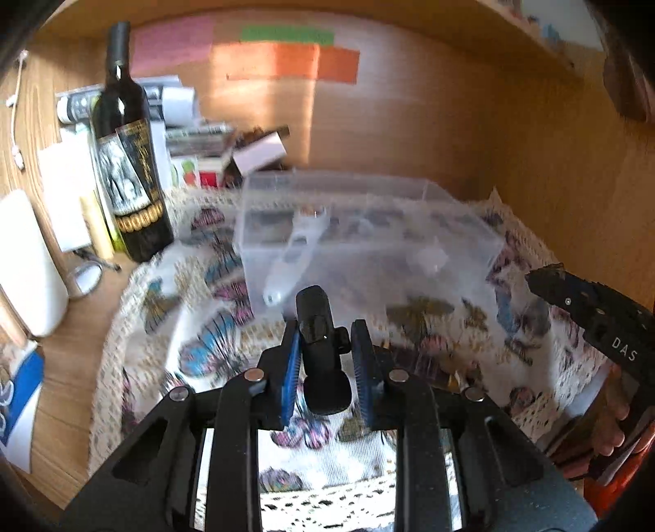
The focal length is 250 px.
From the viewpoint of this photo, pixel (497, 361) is 18 centimeters away.
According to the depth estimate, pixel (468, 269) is 23 centimeters from the camera.
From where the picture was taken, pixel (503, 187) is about 40 centimeters away.
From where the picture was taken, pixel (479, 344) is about 20 centimeters away.
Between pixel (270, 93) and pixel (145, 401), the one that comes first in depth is pixel (145, 401).
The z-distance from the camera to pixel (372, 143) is 40 centimeters.
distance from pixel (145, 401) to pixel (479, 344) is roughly 28 centimeters
